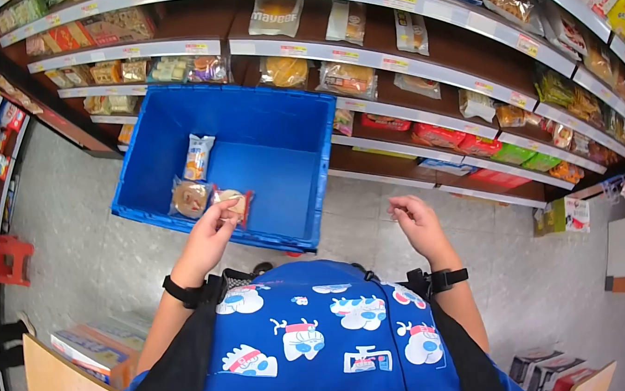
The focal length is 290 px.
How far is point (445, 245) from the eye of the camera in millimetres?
441

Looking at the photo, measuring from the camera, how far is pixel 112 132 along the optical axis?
3.938 ft

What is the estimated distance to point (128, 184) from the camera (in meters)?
0.709

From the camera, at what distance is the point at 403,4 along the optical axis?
1.438ft

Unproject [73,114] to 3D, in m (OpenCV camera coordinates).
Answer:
(-1.139, -0.392, 0.972)

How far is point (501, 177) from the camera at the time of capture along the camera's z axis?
4.211 ft

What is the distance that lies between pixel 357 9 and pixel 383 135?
1.875ft

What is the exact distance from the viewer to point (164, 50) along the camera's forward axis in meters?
0.611

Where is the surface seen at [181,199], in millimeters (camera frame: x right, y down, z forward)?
(-469, 17, 952)

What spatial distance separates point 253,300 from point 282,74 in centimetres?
68.0

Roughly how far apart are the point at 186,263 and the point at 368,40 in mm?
604

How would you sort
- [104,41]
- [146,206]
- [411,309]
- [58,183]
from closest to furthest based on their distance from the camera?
1. [411,309]
2. [104,41]
3. [146,206]
4. [58,183]

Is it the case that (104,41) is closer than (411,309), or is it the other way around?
(411,309)

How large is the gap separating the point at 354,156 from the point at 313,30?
2.718 feet

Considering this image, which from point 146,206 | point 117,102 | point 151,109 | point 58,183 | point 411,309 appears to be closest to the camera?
point 411,309

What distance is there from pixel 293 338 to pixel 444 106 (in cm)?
83.1

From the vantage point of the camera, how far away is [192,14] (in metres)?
0.625

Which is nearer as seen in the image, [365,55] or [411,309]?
[411,309]

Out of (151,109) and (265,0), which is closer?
(265,0)

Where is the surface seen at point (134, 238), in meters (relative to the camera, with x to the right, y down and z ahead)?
(-1.008, 0.254, 1.390)

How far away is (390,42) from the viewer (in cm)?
59.3

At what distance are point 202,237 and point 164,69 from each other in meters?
0.659

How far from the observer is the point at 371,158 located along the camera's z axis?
1389mm
